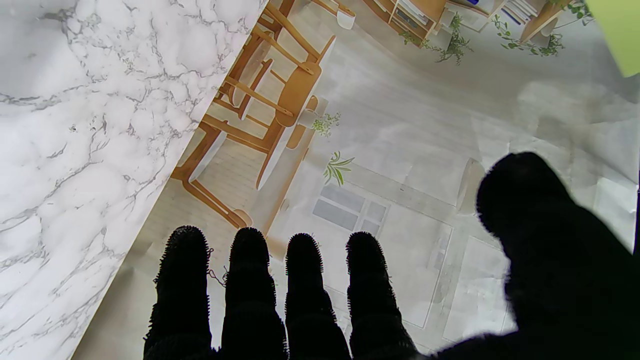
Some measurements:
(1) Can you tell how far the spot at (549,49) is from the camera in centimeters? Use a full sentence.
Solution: The spot at (549,49) appears at a camera distance of 82.2 cm.
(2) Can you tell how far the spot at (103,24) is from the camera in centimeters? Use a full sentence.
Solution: The spot at (103,24) appears at a camera distance of 19.6 cm.
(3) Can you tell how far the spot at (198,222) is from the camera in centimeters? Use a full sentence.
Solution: The spot at (198,222) appears at a camera distance of 52.7 cm.
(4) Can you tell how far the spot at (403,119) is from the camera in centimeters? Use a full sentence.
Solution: The spot at (403,119) appears at a camera distance of 67.7 cm.
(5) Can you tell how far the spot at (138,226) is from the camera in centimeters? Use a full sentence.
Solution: The spot at (138,226) appears at a camera distance of 40.4 cm.
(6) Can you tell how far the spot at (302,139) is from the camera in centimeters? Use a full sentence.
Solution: The spot at (302,139) appears at a camera distance of 62.0 cm.
